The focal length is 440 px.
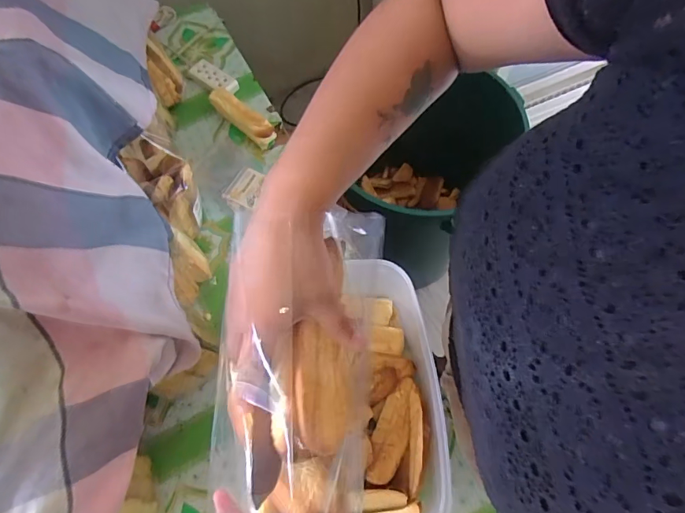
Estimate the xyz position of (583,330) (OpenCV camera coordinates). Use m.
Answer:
(0.104, 0.032, 0.191)

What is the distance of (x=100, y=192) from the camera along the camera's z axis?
1.692 ft

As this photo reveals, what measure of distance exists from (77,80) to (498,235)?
504 mm

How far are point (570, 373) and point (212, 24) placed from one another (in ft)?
3.274

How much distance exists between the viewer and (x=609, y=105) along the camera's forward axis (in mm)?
193

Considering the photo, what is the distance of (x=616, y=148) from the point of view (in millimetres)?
186

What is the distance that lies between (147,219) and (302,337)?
0.345 metres

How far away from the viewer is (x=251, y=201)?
2.580 ft

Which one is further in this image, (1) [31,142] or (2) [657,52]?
(1) [31,142]

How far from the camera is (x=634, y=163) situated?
0.583ft

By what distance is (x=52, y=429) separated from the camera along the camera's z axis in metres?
0.424

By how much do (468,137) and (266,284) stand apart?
3.754ft

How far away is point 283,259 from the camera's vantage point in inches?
10.93

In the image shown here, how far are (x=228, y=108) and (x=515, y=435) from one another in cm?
74.9

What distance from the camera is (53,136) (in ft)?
1.540

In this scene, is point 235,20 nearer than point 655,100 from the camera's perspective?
No

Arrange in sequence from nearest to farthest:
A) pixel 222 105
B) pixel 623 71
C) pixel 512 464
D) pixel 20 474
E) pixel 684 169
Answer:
pixel 684 169 → pixel 623 71 → pixel 512 464 → pixel 20 474 → pixel 222 105

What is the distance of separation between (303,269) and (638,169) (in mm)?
184

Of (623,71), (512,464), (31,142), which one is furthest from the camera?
(31,142)

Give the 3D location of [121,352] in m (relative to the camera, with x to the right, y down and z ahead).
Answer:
(-0.228, 0.100, 0.457)

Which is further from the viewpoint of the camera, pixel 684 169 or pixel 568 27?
pixel 568 27

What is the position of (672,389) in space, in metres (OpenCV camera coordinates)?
(0.119, 0.048, 0.160)

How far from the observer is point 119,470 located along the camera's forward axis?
1.465ft
